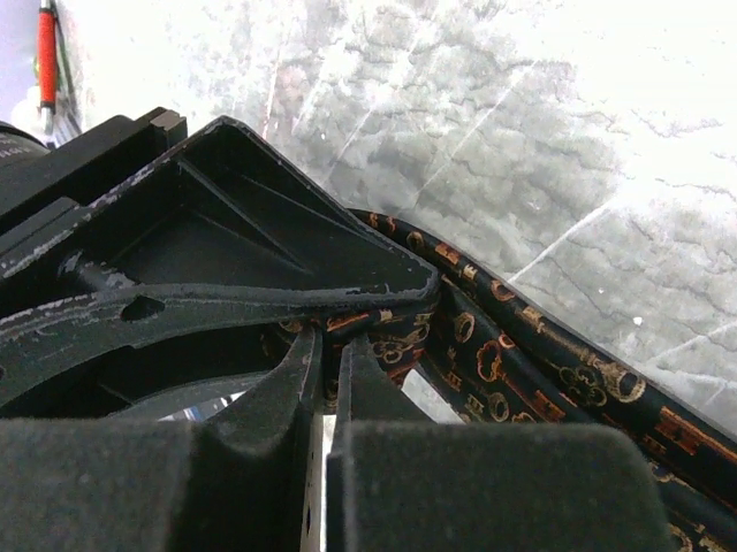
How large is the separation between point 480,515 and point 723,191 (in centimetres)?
9.7

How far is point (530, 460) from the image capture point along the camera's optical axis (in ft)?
0.105

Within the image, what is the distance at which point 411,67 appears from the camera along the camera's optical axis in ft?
0.502

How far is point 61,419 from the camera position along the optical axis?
14.0cm

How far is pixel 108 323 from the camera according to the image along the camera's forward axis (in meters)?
0.111

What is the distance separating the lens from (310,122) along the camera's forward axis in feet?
0.656

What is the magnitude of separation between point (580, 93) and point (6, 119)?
77.1 cm

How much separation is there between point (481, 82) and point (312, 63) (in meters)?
0.083

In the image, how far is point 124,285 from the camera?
114 mm

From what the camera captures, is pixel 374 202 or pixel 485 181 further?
pixel 374 202

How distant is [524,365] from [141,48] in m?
0.344

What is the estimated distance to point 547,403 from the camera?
0.131m

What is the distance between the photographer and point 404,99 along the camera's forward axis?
0.158m

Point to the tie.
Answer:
(551, 374)

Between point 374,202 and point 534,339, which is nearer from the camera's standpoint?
point 534,339

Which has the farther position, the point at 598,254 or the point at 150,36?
the point at 150,36

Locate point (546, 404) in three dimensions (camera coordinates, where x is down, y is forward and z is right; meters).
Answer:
(0.033, 0.131, 0.046)

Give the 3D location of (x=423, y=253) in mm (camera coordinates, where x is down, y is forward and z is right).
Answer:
(-7, 162, 18)
